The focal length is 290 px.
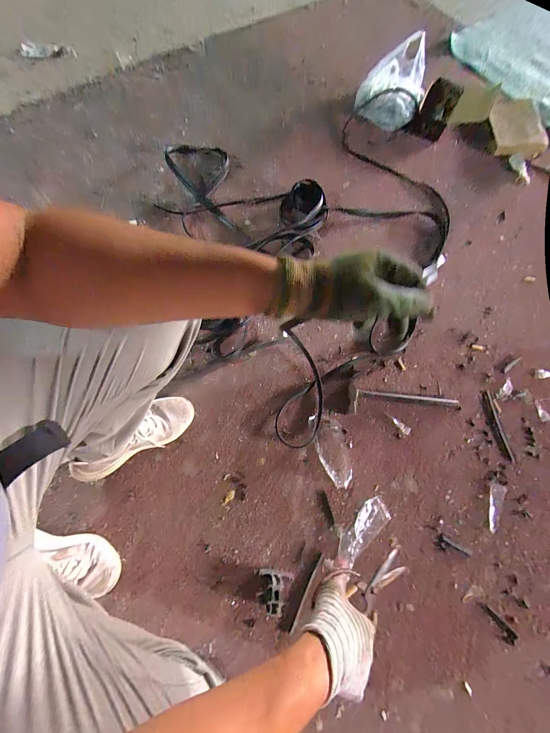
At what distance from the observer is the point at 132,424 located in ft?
1.758

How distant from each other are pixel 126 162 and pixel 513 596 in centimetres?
162.2

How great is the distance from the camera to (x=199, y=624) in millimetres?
600

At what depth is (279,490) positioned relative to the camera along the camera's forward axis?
2.234 ft

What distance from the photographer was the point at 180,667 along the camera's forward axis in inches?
14.39

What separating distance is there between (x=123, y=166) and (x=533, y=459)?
4.998ft

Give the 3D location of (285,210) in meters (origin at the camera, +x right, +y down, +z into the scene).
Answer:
(0.035, -0.516, 0.956)

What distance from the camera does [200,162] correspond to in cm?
103.0

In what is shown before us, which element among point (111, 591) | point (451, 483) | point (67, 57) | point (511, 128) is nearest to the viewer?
point (111, 591)

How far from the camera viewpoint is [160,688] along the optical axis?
33.0cm

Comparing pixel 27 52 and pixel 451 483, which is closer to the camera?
pixel 451 483

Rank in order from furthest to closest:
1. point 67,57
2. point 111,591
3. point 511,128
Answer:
point 511,128 → point 67,57 → point 111,591

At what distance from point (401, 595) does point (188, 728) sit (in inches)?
20.93

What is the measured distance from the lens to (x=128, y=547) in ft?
2.078

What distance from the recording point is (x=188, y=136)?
1.077m

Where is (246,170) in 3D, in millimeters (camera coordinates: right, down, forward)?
(-101, -698, 1027)

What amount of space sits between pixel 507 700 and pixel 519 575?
228 mm

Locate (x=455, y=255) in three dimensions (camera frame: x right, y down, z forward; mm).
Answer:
(591, -362, 947)

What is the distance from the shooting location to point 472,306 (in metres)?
0.884

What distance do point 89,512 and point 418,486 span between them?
0.769 meters

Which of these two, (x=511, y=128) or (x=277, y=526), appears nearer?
(x=277, y=526)

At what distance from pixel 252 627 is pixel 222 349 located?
2.019 feet
